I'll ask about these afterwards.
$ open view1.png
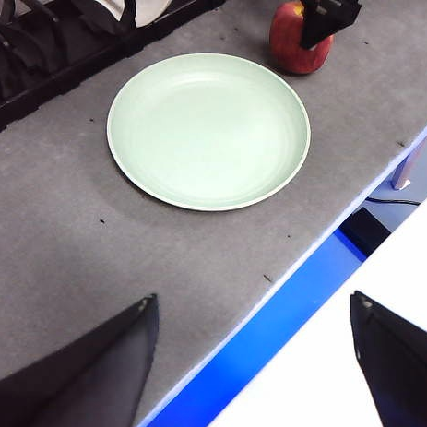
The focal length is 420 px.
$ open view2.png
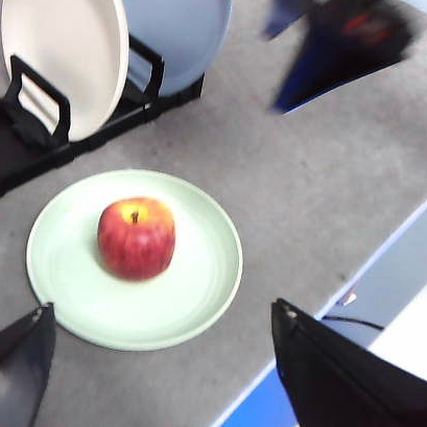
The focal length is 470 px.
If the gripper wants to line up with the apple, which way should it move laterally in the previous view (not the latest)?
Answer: right
